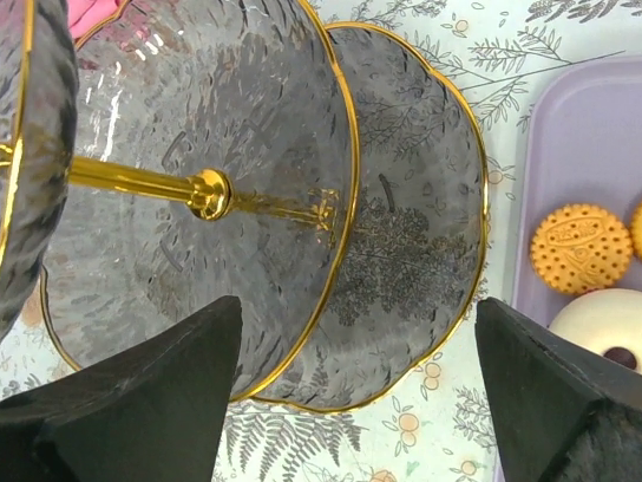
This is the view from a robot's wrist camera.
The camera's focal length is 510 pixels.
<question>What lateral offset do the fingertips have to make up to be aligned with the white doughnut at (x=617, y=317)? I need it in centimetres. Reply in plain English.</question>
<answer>Centering the tool tip on the white doughnut at (x=617, y=317) calls for a sideways translation of 11.9 centimetres right.</answer>
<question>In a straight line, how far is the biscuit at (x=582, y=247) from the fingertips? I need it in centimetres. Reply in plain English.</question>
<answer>Measured at the fingertips, my distance to the biscuit at (x=582, y=247) is 16.0 centimetres.</answer>
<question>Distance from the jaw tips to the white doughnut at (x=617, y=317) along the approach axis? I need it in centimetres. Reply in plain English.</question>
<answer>Along the gripper's pointing direction, the white doughnut at (x=617, y=317) lies ahead of the fingertips by 4.4 centimetres.</answer>
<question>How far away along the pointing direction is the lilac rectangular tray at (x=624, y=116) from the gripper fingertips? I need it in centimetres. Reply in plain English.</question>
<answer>Counting only the direction the gripper points, the lilac rectangular tray at (x=624, y=116) is ahead of the jaw tips by 14.0 centimetres.</answer>
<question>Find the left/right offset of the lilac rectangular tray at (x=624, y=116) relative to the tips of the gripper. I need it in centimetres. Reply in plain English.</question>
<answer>Compared with the fingertips, the lilac rectangular tray at (x=624, y=116) sits off to the side by 13.8 centimetres right.</answer>
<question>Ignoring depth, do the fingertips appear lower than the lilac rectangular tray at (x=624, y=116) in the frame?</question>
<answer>Yes.</answer>
